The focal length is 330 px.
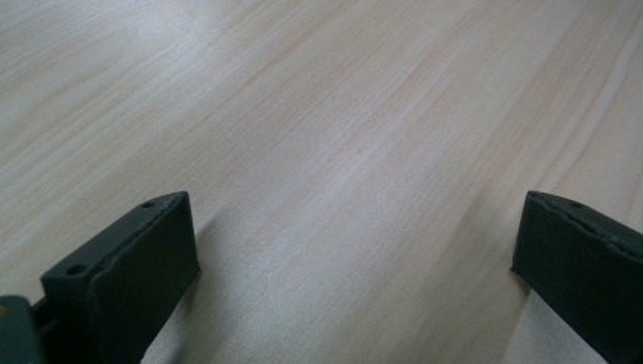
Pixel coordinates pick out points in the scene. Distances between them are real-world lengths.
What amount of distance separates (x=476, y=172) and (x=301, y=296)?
2.81 inches

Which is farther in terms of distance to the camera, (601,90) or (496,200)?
(601,90)

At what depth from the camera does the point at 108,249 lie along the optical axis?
6.1cm

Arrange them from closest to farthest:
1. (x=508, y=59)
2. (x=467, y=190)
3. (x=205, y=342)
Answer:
(x=205, y=342) → (x=467, y=190) → (x=508, y=59)

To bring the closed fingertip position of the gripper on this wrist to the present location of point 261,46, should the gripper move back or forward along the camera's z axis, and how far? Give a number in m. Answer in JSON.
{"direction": "forward", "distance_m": 0.025}

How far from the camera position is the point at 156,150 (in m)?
0.116

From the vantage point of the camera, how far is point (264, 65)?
0.134 metres

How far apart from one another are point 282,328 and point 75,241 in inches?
2.75

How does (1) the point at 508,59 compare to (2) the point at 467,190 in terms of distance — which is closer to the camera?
(2) the point at 467,190

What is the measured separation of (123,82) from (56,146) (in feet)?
0.111

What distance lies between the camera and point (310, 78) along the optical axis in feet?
0.430

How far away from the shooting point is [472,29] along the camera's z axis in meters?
0.144

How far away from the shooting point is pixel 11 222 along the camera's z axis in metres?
0.104

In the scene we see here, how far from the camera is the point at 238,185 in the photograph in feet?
0.361

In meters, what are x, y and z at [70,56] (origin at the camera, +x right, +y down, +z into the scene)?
(-0.104, -0.052, 0.136)

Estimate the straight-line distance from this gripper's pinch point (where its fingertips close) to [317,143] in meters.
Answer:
0.024

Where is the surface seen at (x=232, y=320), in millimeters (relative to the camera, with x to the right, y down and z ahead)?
(-25, 38, 91)

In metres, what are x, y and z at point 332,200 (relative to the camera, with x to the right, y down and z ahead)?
(0.004, 0.006, 0.107)

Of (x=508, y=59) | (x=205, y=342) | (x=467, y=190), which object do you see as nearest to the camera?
(x=205, y=342)

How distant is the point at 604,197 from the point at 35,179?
190mm

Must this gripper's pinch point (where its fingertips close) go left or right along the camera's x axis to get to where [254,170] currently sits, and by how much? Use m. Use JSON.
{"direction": "left", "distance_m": 0.033}

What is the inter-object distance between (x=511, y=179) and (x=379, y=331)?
6.7 cm

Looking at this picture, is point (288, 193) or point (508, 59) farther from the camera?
point (508, 59)

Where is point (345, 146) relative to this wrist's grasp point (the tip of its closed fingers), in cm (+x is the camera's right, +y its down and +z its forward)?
(-0.1, -2.0, 0.3)

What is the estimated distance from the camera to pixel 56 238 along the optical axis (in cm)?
10.1

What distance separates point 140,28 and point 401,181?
130 millimetres

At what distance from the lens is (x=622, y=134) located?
4.68 inches
